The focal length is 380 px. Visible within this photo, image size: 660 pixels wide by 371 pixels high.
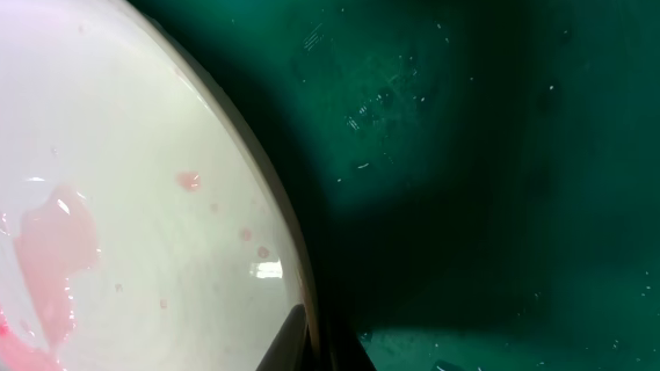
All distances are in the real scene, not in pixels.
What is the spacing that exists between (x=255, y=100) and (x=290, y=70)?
1.1cm

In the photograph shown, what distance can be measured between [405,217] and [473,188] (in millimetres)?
16

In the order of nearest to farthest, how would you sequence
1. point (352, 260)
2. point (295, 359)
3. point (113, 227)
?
point (295, 359), point (352, 260), point (113, 227)

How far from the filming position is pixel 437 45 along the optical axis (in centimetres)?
7.2

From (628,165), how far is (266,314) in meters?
0.089

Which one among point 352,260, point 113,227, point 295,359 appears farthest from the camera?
point 113,227

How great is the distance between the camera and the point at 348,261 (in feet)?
0.304

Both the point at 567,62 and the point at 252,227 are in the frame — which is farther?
the point at 252,227

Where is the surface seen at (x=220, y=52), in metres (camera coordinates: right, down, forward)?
(-0.025, -0.030, 0.085)

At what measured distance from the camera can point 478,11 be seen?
0.069 metres

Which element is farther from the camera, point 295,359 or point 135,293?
point 135,293

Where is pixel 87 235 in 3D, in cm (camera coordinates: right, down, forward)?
(-7.8, 1.6, 11.7)

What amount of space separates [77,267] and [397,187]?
11.0 cm

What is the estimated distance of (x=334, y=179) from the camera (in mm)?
87

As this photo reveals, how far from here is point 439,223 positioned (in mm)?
83

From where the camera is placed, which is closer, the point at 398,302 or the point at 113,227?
the point at 398,302

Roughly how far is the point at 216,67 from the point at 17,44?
0.065 m

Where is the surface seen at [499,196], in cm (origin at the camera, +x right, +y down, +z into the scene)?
(3.5, 0.2, 7.8)

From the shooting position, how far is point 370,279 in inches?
3.64

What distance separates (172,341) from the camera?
0.390 feet

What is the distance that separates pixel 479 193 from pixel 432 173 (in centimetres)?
1.0

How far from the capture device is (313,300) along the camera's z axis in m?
0.094

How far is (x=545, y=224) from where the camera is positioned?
7.8cm
